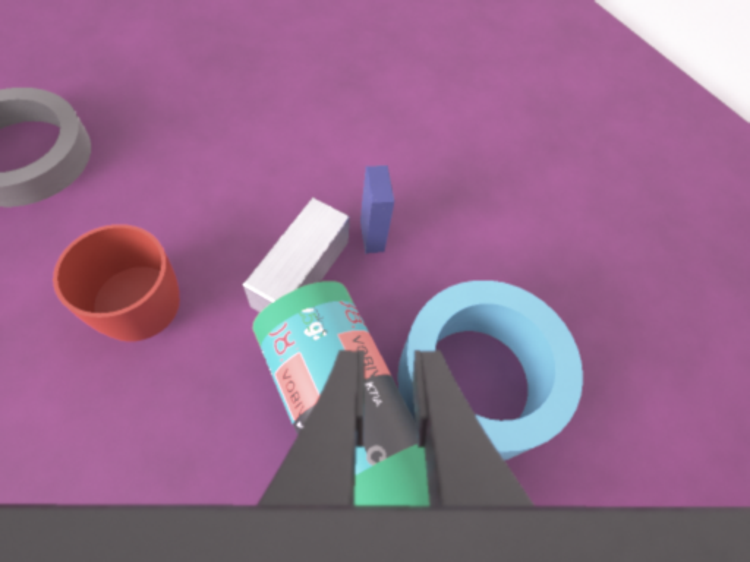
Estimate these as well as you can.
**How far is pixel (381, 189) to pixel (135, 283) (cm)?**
18.8

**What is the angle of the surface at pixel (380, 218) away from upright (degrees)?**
0

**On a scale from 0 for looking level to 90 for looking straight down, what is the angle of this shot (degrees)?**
62

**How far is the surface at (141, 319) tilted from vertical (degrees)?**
2

